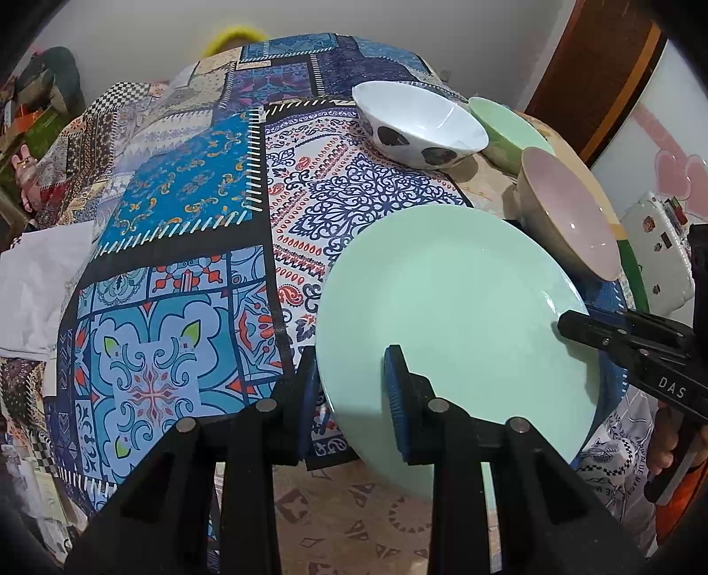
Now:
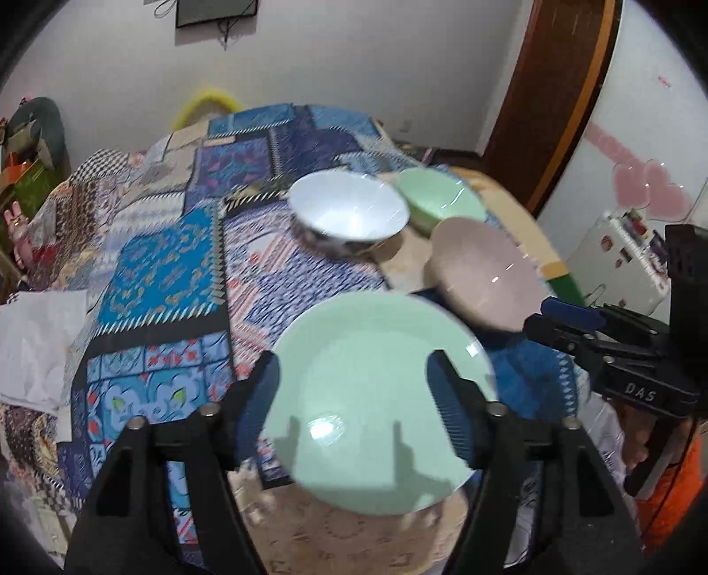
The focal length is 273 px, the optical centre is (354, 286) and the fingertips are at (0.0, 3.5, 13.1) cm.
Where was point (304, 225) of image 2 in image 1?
[370, 126]
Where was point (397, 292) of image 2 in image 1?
[488, 213]
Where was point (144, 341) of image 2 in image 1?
[150, 261]
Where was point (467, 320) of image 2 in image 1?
[560, 258]
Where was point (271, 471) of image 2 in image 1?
[324, 442]
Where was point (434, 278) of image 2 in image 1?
[516, 210]
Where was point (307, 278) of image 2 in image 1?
[375, 186]
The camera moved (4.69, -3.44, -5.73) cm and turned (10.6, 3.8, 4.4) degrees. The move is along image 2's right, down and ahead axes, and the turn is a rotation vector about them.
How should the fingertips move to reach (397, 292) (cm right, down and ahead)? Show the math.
In image 1: (488, 213)
Lens distortion: too large to triangulate
Depth ≈ 28.5 cm
Right of the camera = (x − centre x) × depth / focal length = (397 − 354) × 28.5 / 273 = 4.5 cm
Down from the camera = (y − centre y) × depth / focal length = (292 − 286) × 28.5 / 273 = 0.6 cm
Offset = (right, down, depth) − fingertips = (4.5, 0.6, 28.5) − (0.0, 3.5, 13.1) = (4.5, -2.9, 15.4) cm
Would closing now pinch that exact spot? no
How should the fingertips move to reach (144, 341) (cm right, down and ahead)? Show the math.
In image 1: (150, 261)
Lens distortion: too large to triangulate
Depth ≈ 21.7 cm
Right of the camera ≈ -21.8 cm
Down from the camera ≈ 5.8 cm
Offset = (right, down, depth) − fingertips = (-21.8, 5.8, 21.7) − (0.0, 3.5, 13.1) = (-21.8, 2.3, 8.6) cm
Would closing now pinch that exact spot? no
